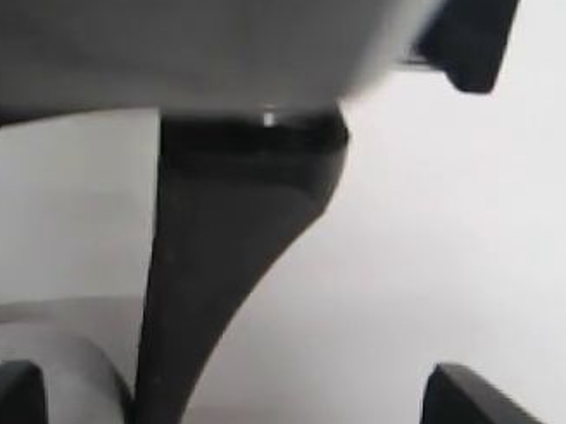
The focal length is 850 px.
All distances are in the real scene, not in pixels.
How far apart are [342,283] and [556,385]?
1.88 inches

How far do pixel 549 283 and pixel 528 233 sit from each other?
0.040ft

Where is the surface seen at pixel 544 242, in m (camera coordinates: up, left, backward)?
(-0.007, -0.057, -0.193)

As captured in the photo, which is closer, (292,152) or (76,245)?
(292,152)

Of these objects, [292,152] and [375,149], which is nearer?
[292,152]

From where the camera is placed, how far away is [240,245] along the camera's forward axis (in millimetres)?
113

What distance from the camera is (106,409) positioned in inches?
5.68

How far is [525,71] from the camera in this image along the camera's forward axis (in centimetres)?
21.3

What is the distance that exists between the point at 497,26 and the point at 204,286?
5.3cm

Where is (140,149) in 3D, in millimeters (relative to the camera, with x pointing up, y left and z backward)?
(15, 34, -199)

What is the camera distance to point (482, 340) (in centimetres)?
18.2

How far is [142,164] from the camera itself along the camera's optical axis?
0.198 metres

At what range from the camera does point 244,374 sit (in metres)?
0.175

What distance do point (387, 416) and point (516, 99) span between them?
0.278 ft

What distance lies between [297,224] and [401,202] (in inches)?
3.45

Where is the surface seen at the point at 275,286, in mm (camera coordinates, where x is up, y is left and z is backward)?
(-16, 2, -185)

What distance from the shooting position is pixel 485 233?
0.635ft

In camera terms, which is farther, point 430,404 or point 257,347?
point 257,347

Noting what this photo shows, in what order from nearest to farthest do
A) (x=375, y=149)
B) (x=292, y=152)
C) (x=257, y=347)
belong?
(x=292, y=152), (x=257, y=347), (x=375, y=149)

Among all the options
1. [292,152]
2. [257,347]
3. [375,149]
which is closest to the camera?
[292,152]

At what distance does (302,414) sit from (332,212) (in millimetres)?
47

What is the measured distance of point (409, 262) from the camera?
189mm

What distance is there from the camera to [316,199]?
0.359ft
